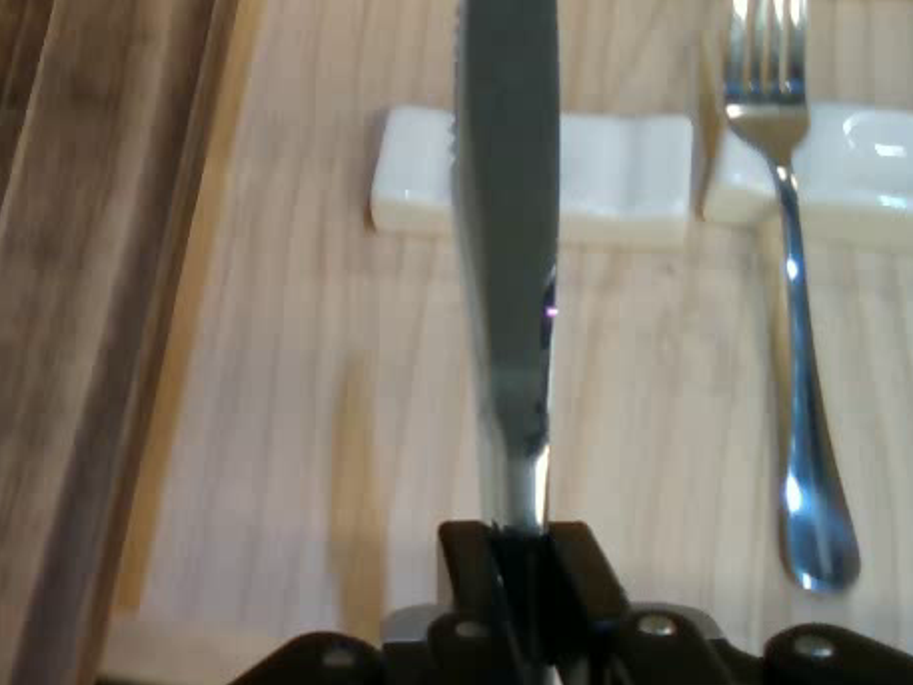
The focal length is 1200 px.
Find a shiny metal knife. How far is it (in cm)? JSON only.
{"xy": [506, 60], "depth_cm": 15.7}
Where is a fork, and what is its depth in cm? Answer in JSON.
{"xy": [764, 76], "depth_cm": 41.4}
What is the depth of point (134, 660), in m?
0.30
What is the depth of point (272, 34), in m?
0.48
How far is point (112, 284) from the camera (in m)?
0.32
